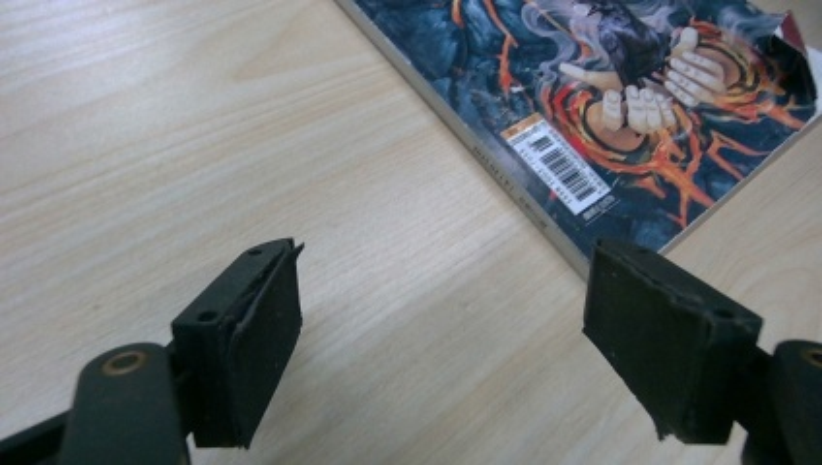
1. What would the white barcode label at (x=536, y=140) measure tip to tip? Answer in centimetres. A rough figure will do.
Roughly 4 cm.
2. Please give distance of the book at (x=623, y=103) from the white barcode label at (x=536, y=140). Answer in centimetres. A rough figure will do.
Close to 5 cm.
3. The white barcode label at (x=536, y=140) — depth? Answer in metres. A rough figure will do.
0.15 m, roughly.
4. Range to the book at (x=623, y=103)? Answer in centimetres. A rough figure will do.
Its depth is about 17 cm.
